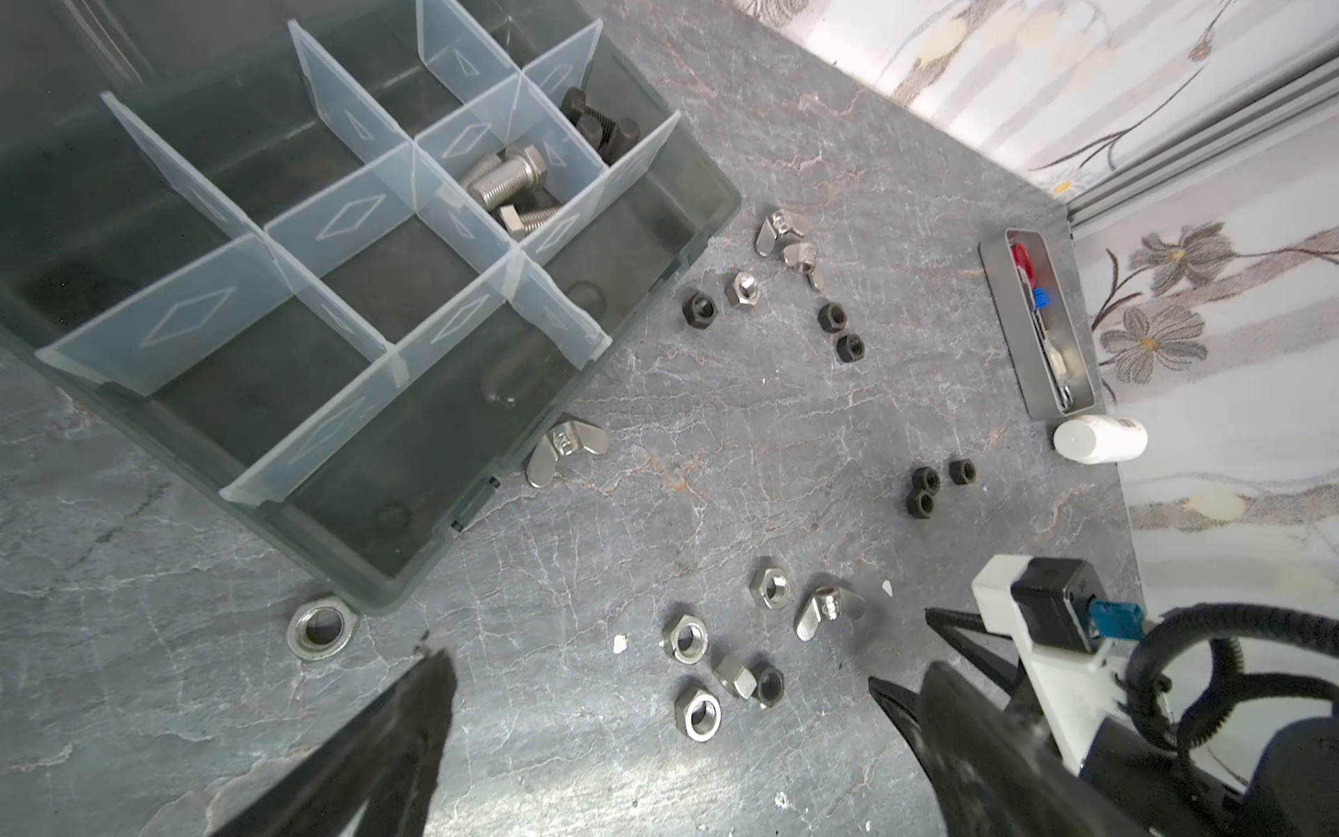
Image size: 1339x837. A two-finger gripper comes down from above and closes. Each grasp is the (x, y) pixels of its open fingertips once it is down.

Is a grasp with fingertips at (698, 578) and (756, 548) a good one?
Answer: No

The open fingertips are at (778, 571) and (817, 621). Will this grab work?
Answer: No

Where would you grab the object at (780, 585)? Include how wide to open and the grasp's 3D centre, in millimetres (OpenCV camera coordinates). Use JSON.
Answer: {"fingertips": [[765, 546], [766, 631]], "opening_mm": 50, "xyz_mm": [54, 109, 313]}

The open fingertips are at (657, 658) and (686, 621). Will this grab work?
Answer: No

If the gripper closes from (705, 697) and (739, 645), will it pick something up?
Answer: Yes

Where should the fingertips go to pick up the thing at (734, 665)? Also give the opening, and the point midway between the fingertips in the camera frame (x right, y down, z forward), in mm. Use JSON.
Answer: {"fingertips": [[703, 716], [746, 633]], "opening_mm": 50, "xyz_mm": [24, 148, 285]}

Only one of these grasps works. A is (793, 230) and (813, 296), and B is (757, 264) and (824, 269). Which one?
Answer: B

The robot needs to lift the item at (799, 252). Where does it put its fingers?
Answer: [[762, 260], [819, 265]]

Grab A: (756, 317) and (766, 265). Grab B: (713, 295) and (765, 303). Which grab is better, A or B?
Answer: B

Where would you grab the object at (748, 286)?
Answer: [[722, 268], [758, 322]]

